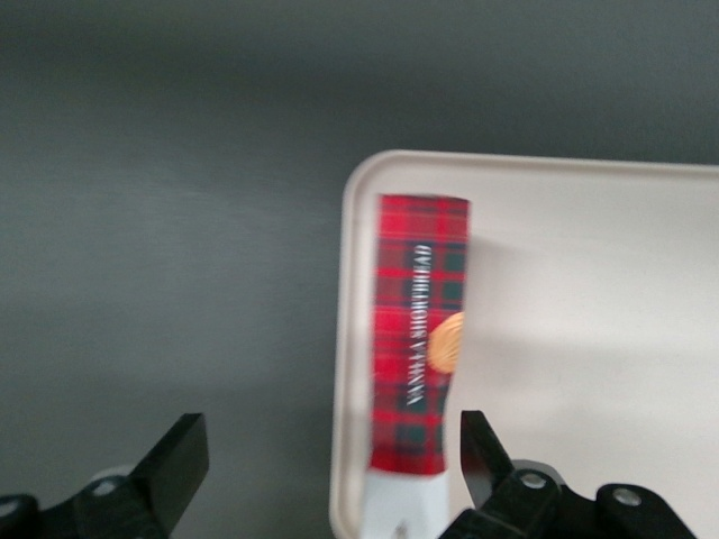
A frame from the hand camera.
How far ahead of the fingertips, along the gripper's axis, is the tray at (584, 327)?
That'd be 13.0 centimeters.

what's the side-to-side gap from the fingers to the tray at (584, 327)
That's 16.3 centimeters to the right.

